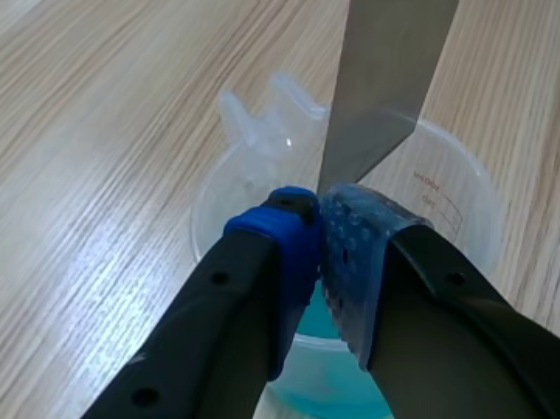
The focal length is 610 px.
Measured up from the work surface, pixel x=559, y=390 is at 17 centimetres.
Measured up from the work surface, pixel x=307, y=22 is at 0 centimetres.
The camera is 24 centimetres above the work surface.
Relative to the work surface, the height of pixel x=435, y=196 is 7 centimetres.
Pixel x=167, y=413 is 17 centimetres above the work surface.
